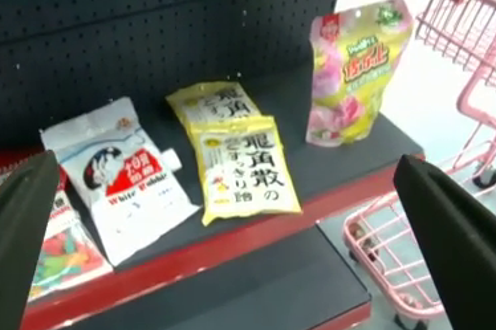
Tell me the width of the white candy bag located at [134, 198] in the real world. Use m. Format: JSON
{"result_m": 0.120}

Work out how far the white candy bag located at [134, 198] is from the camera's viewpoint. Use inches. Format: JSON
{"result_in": 22.0}

